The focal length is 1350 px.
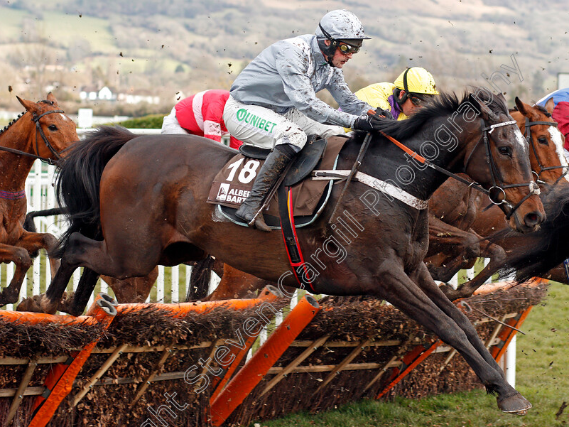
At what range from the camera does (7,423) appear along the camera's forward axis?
6841 millimetres

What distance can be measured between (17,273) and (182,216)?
2.69 meters

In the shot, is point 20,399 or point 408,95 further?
point 408,95

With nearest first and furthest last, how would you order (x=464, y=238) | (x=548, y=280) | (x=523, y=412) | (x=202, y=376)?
(x=523, y=412), (x=202, y=376), (x=464, y=238), (x=548, y=280)

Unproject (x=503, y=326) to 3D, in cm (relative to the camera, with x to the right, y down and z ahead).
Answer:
(180, 93, 1116)

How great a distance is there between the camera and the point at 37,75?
4750 centimetres

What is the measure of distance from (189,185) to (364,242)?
1445mm

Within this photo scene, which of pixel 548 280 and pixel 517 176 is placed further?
pixel 548 280

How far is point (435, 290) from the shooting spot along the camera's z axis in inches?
298

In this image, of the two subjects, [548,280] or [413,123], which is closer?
[413,123]

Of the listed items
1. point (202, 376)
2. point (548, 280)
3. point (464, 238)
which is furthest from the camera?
point (548, 280)

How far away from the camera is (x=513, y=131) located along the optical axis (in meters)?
6.94

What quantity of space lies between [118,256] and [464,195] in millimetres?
3603

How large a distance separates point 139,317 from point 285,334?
3.86 ft

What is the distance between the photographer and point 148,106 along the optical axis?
218 ft

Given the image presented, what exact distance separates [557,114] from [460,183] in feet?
3.24

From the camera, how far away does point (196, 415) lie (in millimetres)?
8260

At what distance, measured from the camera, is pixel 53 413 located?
6.98 metres

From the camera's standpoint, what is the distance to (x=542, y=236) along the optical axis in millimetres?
9353

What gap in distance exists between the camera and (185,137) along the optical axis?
8752mm

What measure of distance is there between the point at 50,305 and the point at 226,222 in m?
1.50

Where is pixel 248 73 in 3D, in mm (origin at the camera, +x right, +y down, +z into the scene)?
(-218, -859, 8321)

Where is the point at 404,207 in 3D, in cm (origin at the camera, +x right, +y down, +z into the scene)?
(65, -3, 730)
